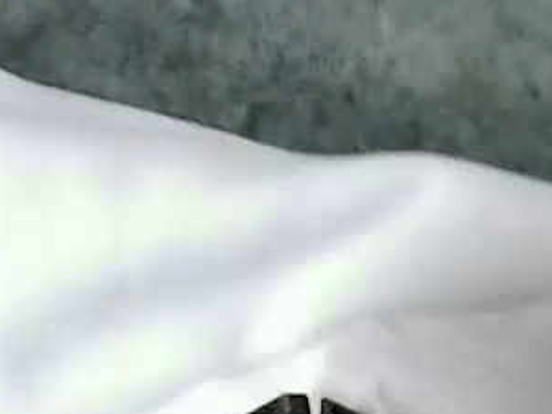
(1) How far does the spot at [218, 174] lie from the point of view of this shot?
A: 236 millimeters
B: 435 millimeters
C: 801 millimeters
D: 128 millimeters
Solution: D
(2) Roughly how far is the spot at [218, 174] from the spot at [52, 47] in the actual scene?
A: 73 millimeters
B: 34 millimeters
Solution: B
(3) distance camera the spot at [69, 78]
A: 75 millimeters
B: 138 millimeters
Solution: B
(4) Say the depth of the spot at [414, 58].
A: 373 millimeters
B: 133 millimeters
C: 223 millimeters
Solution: B
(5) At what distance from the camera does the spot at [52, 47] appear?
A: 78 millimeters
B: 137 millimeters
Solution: B
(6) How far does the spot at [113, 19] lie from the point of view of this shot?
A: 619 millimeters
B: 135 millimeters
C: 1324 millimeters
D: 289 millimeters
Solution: B
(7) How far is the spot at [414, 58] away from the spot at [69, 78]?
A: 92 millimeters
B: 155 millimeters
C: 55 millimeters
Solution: C
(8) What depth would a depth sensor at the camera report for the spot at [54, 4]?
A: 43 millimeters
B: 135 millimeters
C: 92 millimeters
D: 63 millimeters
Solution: B
